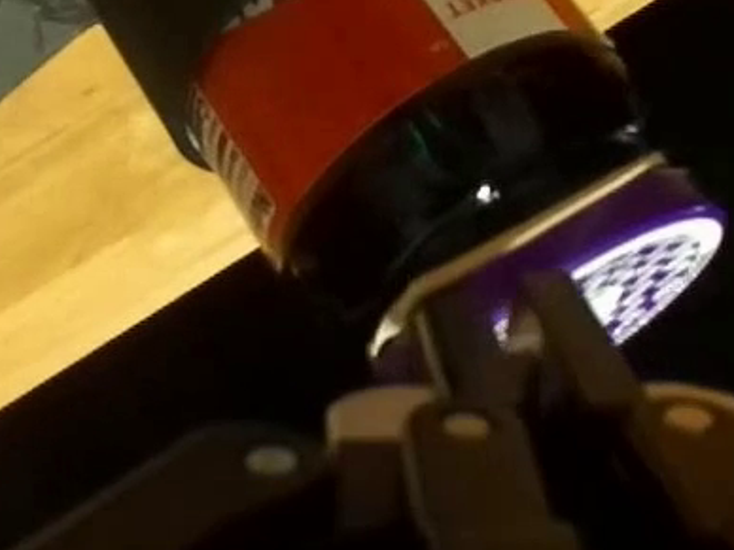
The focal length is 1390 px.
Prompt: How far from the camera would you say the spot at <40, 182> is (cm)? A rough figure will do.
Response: About 38 cm

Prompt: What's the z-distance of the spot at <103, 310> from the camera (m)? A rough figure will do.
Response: About 0.48 m

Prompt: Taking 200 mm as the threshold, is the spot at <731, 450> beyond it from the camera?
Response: No

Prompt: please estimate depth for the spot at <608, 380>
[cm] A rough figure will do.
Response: About 14 cm

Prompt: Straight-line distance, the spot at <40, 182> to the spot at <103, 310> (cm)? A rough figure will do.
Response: About 11 cm

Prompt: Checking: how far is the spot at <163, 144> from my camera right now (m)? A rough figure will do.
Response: About 0.40 m

